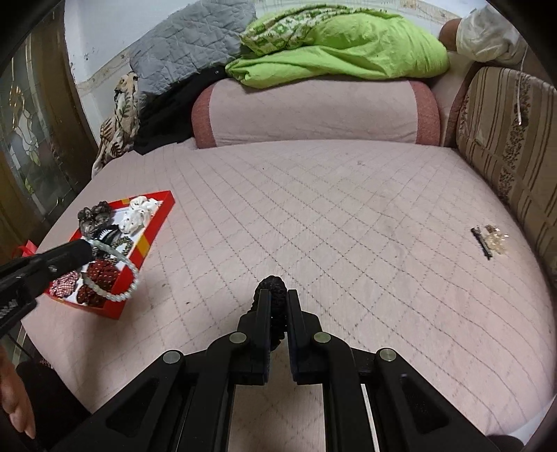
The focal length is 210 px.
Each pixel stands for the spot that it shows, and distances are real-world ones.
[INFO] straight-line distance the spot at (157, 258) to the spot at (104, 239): 12 cm.
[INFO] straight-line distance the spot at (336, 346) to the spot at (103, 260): 34 cm.
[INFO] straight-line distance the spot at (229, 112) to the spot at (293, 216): 44 cm.
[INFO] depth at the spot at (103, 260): 25 cm.
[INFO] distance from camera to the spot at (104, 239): 29 cm.
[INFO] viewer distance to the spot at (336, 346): 7 cm.
